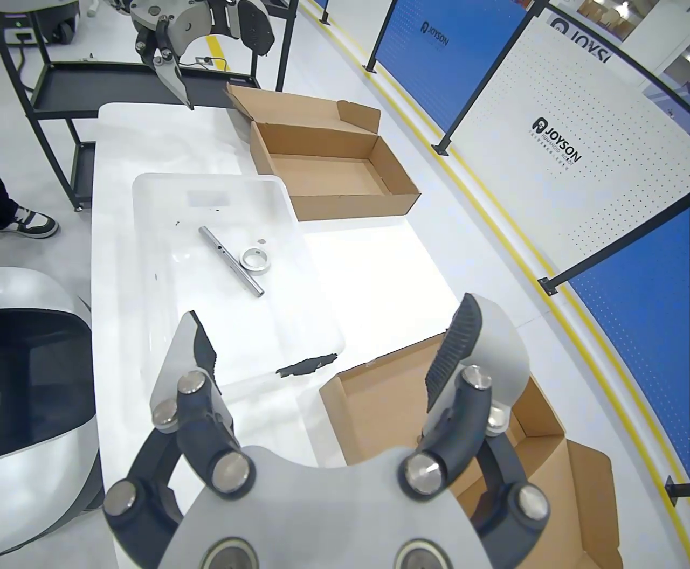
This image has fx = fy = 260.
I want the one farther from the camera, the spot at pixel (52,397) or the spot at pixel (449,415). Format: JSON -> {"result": "spot at pixel (52,397)"}
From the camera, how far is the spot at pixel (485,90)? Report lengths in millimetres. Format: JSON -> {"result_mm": 1696}
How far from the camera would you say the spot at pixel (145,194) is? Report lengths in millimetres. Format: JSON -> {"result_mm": 330}
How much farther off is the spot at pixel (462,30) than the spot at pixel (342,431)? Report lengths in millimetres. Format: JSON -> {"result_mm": 1385}
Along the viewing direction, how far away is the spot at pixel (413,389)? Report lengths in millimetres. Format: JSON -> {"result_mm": 397}
